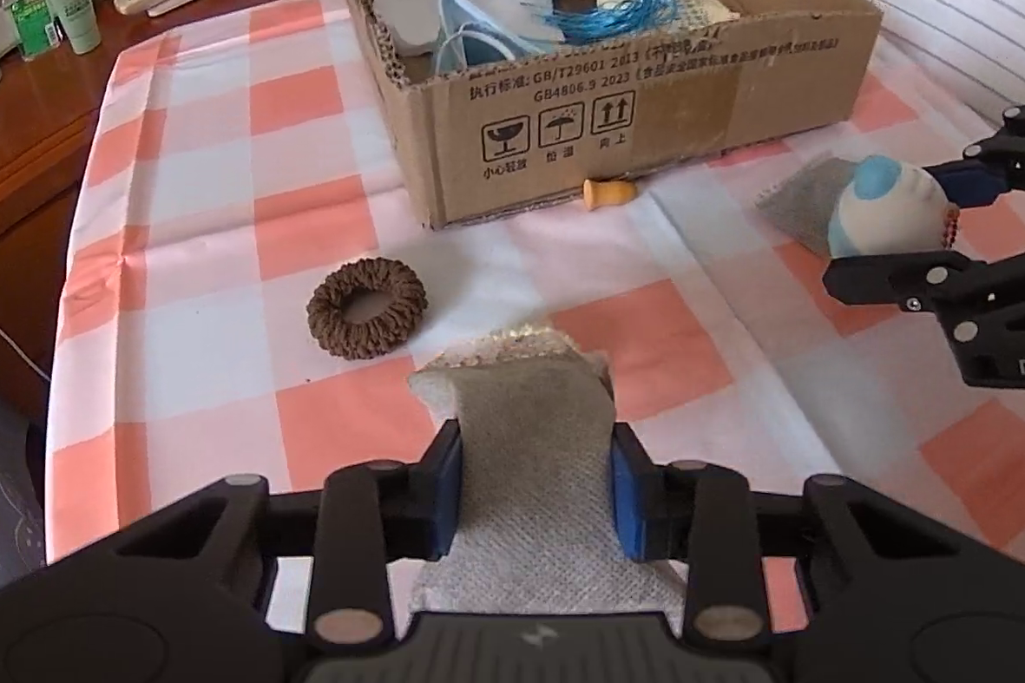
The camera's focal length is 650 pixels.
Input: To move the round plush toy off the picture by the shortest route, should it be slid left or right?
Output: right
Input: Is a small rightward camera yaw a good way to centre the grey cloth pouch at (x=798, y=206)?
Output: yes
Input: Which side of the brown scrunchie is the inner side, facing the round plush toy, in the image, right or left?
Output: right
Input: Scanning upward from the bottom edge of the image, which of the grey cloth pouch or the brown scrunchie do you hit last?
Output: the grey cloth pouch
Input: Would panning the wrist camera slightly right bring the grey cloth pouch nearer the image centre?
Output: yes
